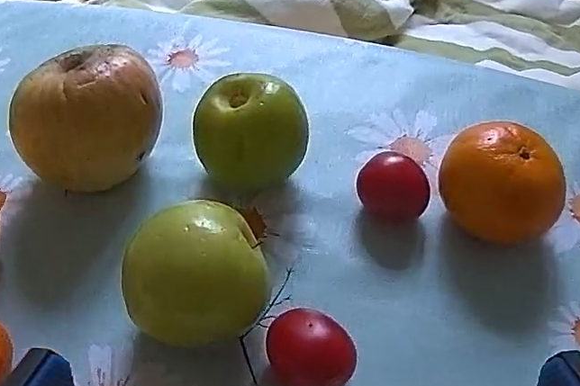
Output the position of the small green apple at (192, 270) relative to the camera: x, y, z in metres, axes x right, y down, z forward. [-0.036, 0.023, 0.180]
